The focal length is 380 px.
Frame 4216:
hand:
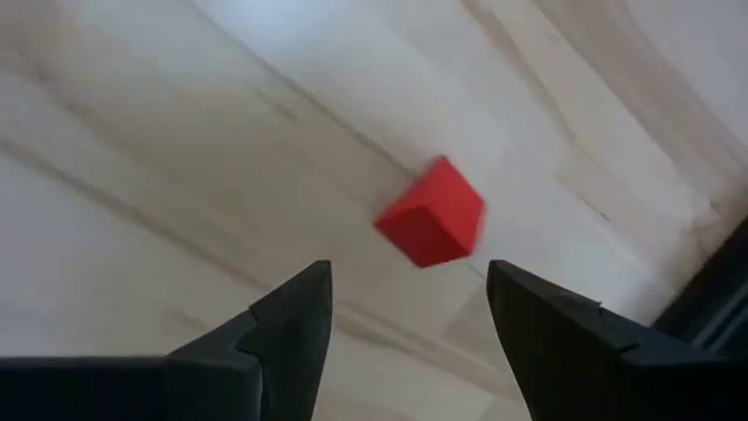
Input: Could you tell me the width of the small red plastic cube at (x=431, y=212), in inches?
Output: Around 1.5 inches across.
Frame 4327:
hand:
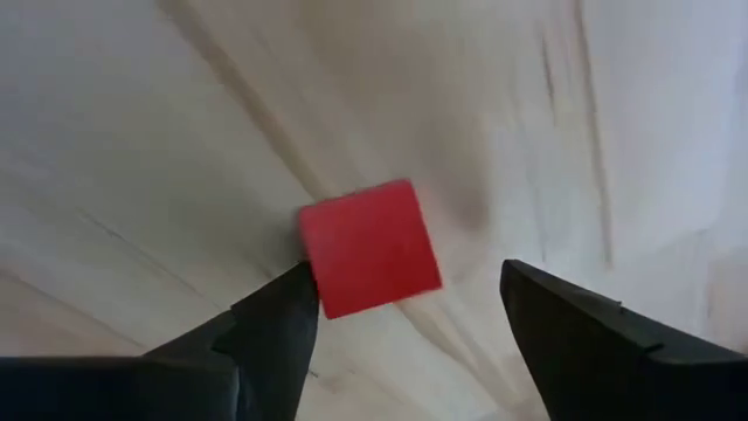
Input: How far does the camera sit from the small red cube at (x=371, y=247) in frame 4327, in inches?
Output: That's 3.9 inches.
